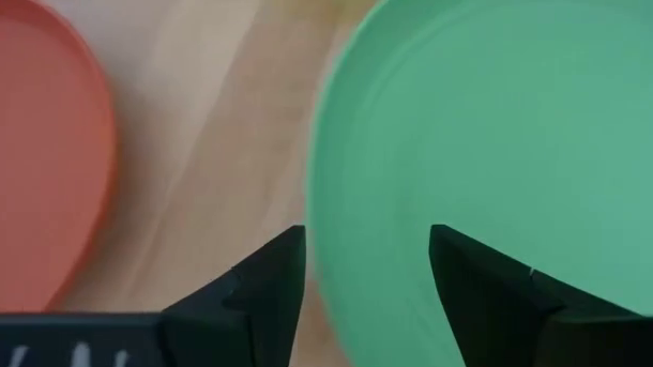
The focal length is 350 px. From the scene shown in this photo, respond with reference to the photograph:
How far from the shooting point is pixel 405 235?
0.504ft

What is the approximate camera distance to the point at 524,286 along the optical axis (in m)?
0.065

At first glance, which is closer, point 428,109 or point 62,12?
point 428,109

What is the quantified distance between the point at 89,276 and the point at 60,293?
13 millimetres

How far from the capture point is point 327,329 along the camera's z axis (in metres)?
0.155

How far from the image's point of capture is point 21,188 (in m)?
0.177

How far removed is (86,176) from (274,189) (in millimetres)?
96

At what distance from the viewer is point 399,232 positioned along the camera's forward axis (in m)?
0.154

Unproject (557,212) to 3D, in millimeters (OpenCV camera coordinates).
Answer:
(107, 13, 156)

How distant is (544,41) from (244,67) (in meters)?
0.158

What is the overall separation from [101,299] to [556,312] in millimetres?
181

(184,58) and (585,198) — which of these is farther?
(184,58)

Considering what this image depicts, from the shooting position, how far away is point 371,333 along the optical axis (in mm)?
140

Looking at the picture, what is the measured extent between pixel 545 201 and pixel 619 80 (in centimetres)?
7.6

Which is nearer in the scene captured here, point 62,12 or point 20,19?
point 20,19

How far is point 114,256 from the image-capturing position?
6.58 inches

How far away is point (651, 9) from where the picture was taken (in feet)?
0.565

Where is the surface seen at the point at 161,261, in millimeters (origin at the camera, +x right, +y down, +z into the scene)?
(-79, 37, 166)

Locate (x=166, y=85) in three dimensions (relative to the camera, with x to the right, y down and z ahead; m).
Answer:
(-0.088, -0.054, 0.191)

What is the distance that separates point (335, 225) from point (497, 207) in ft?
0.247

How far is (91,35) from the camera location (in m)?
0.201

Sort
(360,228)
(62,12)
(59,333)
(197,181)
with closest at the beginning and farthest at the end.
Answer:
1. (59,333)
2. (360,228)
3. (197,181)
4. (62,12)

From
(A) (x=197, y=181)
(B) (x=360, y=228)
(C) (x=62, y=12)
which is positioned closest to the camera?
(B) (x=360, y=228)
